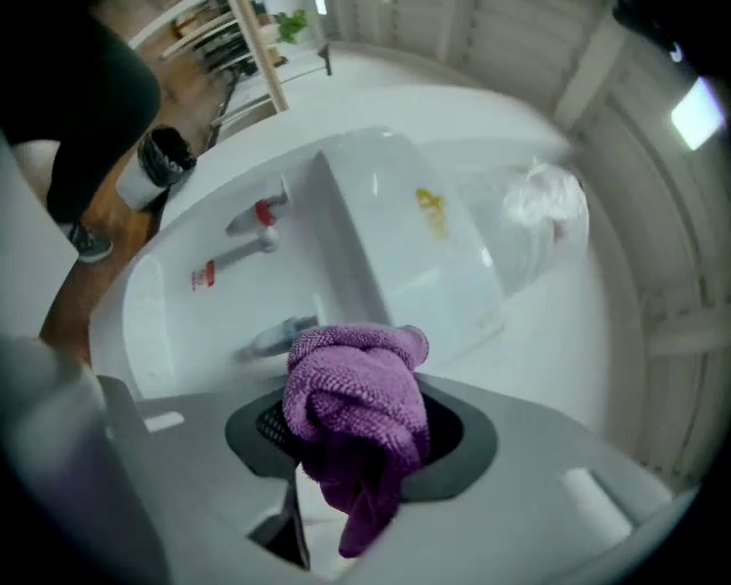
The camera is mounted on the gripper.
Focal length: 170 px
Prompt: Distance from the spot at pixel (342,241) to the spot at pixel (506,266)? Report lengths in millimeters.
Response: ~232 millimeters.

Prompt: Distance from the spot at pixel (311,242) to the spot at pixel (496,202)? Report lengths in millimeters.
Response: ~251 millimeters.

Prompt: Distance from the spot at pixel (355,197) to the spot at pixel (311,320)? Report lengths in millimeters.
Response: ~113 millimeters.

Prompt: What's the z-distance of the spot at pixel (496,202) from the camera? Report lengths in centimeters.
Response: ~19 centimeters.

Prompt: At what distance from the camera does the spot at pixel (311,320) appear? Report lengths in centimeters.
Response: ~12 centimeters.

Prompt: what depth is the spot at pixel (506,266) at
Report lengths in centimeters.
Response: ~21 centimeters.

